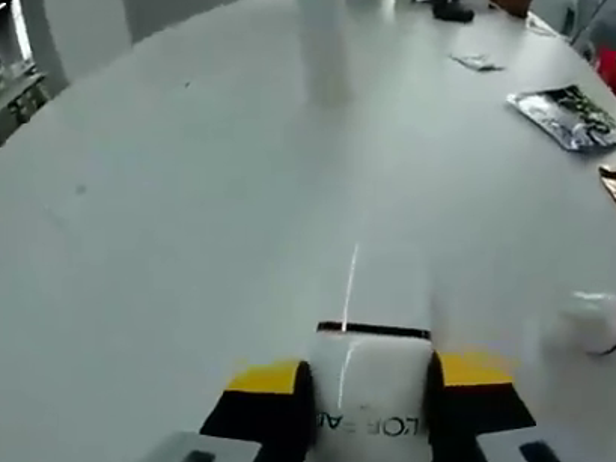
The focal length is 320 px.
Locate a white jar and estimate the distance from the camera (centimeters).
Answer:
[615,322], 9.5 centimeters

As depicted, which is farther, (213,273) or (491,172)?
(491,172)

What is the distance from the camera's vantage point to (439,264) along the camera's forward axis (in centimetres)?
16.6

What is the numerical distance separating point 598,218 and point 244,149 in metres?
0.291

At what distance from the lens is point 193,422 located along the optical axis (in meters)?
0.126

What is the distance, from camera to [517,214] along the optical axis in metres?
0.178

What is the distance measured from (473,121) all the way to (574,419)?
0.845 feet

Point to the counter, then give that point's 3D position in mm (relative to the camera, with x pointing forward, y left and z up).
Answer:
[163,256], at (194, 96, -17)

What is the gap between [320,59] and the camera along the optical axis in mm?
260

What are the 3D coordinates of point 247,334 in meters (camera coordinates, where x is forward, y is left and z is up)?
(0.154, 0.032, -0.052)

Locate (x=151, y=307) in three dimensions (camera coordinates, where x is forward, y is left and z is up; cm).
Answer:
(17.0, 9.5, -4.6)

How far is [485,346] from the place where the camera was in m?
0.131

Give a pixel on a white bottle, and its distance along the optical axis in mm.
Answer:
[371, 408], 92 mm

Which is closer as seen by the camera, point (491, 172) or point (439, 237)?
point (439, 237)

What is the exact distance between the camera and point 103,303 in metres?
0.175

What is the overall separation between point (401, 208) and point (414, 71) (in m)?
0.237

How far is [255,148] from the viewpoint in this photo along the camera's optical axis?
0.258m

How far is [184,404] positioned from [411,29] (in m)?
0.617

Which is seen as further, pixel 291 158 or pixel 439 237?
pixel 291 158

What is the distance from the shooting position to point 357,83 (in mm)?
321

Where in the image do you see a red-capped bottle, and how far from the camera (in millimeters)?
(321,23), 234 millimeters
